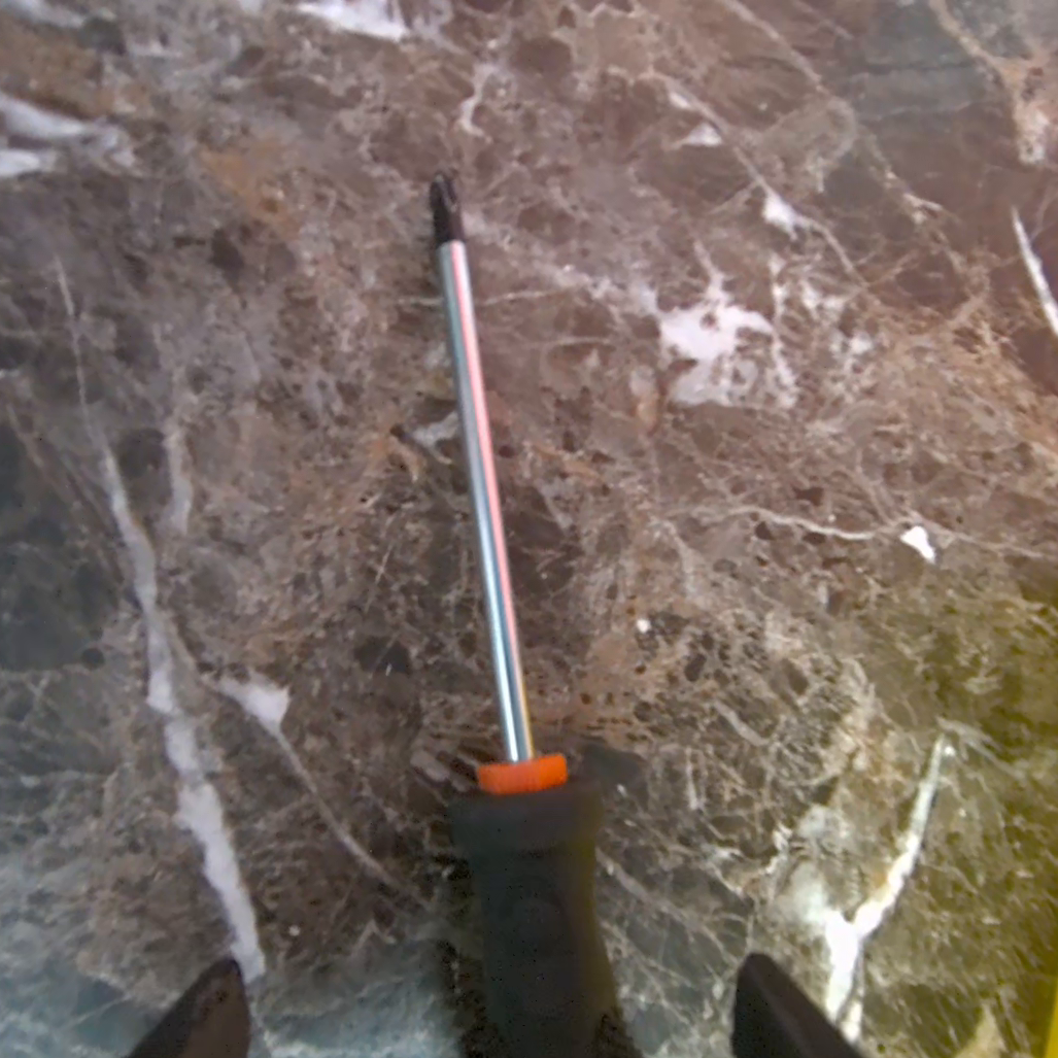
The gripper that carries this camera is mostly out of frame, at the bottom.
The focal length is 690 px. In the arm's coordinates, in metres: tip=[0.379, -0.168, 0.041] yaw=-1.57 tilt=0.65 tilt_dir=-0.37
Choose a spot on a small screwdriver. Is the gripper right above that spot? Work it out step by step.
Small screwdriver: at (527, 856)
Spot straight below the gripper: (440, 935)
Gap right in the picture: about 0.009 m
Gap up in the picture: about 0.016 m
Picture right, in the arm's axes = (cos(yaw), sin(yaw)) = (cos(-1.57), sin(-1.57)) = (0.001, -1.000)
Picture up, in the arm's axes = (-sin(yaw), cos(yaw)) = (1.000, 0.001)
Move = gap right * picture right + gap up * picture up = 0.009 * (0.001, -1.000) + 0.016 * (1.000, 0.001) = (0.016, -0.009) m
Target = tip + move = (0.379, -0.168) + (0.016, -0.009) = (0.395, -0.177) m
Length of the move = sqrt(0.016^2 + (-0.009)^2) = 0.018 m
Lined up (within 0.02 m)? 0.018 < 0.02, so yes
